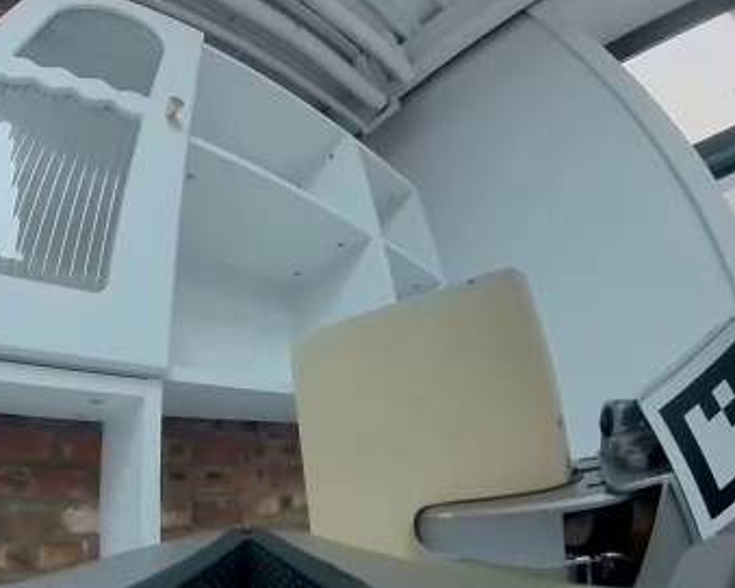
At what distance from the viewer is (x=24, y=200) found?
18.2 centimetres

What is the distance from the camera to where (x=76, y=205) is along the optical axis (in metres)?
0.220

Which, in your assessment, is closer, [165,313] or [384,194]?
[165,313]

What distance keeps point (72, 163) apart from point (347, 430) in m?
0.348

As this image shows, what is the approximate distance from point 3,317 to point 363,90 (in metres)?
1.468

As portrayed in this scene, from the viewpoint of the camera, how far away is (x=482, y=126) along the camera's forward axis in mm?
1367

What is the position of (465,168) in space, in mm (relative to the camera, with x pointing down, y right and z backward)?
(-501, 400, -1370)

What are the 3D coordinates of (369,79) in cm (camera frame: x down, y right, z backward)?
(-89.8, 5.6, -134.6)

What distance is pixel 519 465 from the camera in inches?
6.31

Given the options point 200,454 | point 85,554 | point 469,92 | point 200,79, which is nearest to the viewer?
point 85,554

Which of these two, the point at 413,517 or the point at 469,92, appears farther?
the point at 469,92

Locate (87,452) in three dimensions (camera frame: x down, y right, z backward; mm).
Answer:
(234, -415, -334)

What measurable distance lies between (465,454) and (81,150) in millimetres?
415

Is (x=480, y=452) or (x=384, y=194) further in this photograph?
(x=384, y=194)

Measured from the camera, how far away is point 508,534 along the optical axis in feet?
0.435

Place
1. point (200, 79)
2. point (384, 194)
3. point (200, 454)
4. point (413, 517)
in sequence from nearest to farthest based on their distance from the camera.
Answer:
point (413, 517) < point (200, 454) < point (200, 79) < point (384, 194)

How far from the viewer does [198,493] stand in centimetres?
46.1

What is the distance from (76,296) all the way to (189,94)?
355 mm

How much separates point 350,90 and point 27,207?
1.377 metres

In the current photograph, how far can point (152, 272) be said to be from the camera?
24.9 cm

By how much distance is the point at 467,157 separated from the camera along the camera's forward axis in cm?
137.6

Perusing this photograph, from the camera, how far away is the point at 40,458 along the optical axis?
0.271 meters

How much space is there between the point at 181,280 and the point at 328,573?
0.592m
